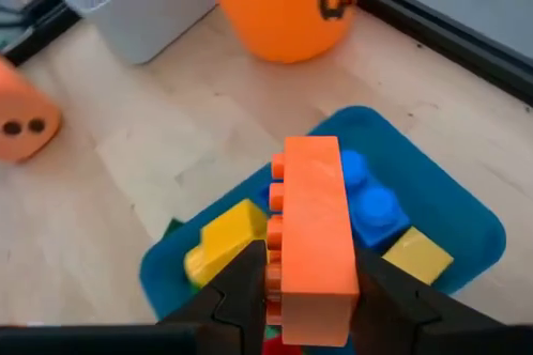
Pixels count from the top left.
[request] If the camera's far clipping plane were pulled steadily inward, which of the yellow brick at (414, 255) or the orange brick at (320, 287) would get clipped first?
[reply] the yellow brick
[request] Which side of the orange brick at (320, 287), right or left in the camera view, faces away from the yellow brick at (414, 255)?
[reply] left
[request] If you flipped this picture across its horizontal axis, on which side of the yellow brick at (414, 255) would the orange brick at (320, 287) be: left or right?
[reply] left
